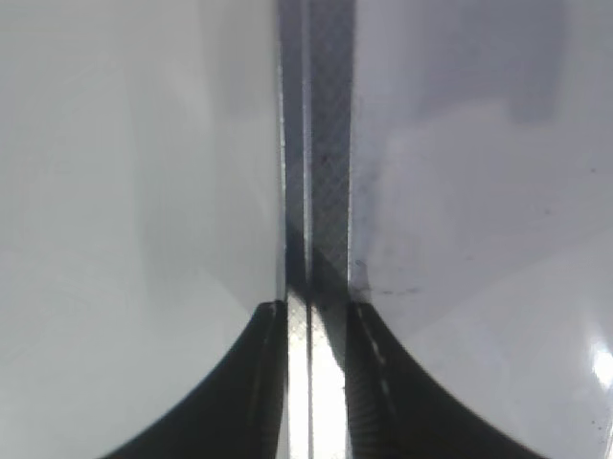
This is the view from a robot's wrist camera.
horizontal and vertical fingertip correction for the frame strip @ (317, 143) ... right: 0.0 inches, up: 2.0 inches
the frame strip @ (317, 143) camera depth ... 4.1 inches
